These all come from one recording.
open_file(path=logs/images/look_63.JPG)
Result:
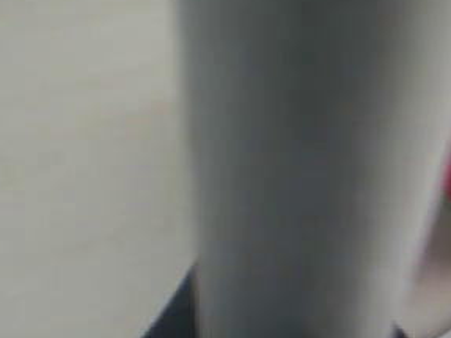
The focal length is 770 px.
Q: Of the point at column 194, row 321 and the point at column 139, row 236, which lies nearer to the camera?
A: The point at column 194, row 321
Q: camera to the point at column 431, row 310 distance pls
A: About 0.41 m
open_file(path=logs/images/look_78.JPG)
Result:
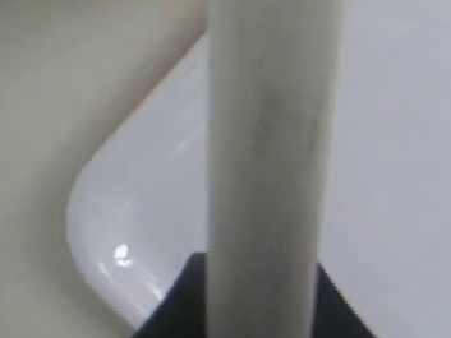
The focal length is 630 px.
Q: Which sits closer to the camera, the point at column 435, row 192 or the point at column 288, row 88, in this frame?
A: The point at column 288, row 88
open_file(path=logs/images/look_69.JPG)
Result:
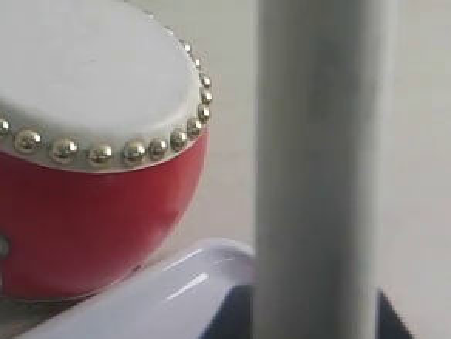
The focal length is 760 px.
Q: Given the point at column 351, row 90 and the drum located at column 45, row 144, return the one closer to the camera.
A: The point at column 351, row 90
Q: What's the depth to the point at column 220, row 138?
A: About 0.53 m
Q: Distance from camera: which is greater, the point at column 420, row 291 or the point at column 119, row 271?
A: The point at column 420, row 291
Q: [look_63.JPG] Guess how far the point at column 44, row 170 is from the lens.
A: About 0.49 m
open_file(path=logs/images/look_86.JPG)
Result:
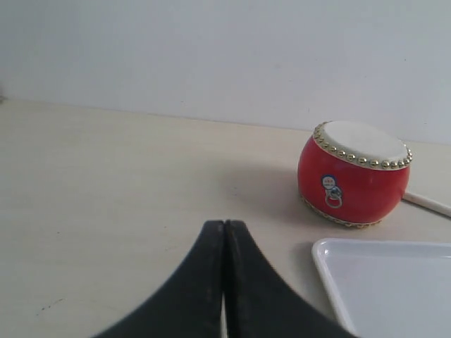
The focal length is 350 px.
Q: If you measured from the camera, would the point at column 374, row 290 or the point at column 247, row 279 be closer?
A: The point at column 247, row 279
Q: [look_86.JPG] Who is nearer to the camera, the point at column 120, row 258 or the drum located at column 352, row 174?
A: The point at column 120, row 258
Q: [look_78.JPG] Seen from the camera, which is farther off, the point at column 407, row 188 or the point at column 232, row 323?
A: The point at column 407, row 188
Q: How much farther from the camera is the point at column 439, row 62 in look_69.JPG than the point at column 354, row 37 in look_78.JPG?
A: 0.55 m
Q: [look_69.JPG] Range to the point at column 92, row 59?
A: About 0.35 m
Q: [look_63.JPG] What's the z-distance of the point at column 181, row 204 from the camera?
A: About 0.46 m
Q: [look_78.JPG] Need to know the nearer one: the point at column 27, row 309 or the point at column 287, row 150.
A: The point at column 287, row 150
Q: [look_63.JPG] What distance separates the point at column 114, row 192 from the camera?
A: About 0.47 m
